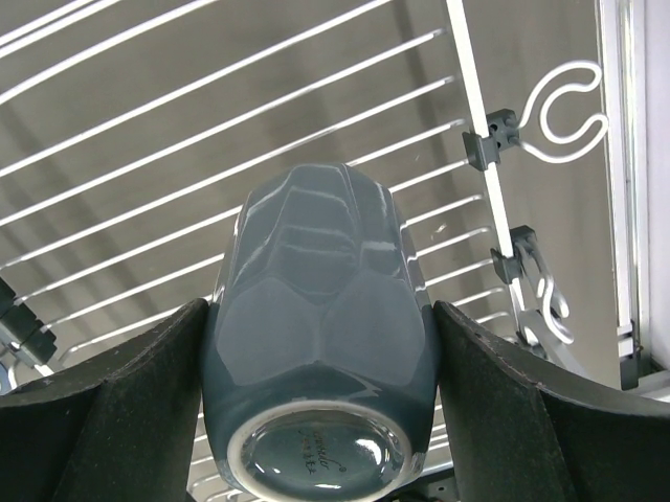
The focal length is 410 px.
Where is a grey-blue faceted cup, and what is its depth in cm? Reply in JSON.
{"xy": [320, 336], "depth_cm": 9.9}
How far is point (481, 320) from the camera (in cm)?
34.5
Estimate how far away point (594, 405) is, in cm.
6.3
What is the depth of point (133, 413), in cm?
8.7
